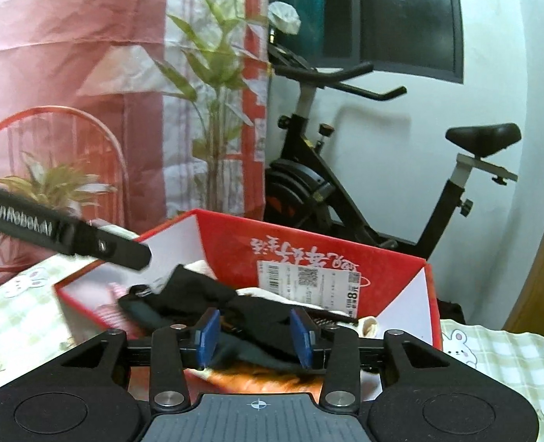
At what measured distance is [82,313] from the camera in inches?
6.92

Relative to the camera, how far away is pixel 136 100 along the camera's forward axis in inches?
23.57

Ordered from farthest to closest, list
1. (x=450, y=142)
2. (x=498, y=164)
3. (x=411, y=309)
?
1. (x=450, y=142)
2. (x=498, y=164)
3. (x=411, y=309)

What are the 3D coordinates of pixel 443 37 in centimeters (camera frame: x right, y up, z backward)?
(74.6, 80.4, -89.9)

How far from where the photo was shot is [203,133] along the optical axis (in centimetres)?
78.8

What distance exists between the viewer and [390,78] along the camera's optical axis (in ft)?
3.338

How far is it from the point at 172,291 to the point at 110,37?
23.63 inches

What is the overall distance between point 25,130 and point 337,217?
3.279 feet

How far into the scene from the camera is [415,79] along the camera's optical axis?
0.954 m

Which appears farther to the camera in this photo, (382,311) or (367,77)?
(367,77)

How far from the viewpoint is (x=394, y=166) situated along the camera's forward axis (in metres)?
1.102

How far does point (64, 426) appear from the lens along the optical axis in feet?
0.114

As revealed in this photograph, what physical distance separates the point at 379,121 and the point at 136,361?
122.0cm

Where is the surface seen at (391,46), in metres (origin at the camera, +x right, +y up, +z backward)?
(0.546, 0.797, -1.063)

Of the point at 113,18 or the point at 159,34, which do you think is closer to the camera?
the point at 113,18

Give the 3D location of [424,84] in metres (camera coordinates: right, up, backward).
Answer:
(0.601, 0.547, -0.940)

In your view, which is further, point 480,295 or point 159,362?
point 480,295

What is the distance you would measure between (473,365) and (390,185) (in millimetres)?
931

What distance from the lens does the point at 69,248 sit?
11.3 centimetres

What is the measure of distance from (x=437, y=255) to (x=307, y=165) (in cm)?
65.0

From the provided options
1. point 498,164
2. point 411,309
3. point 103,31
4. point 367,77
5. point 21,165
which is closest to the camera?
point 411,309

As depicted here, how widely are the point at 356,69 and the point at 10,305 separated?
0.880 metres

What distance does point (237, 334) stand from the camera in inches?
8.92
